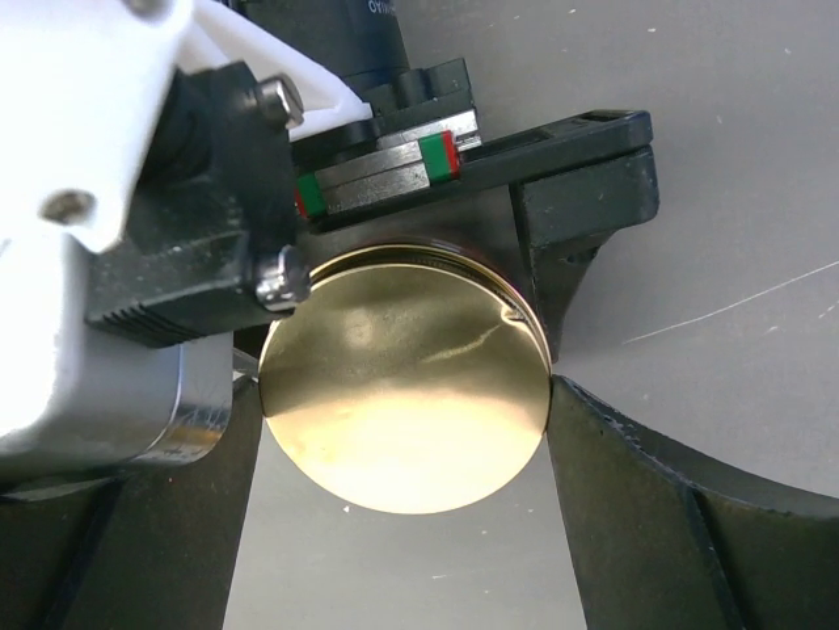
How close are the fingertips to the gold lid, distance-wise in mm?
10 mm
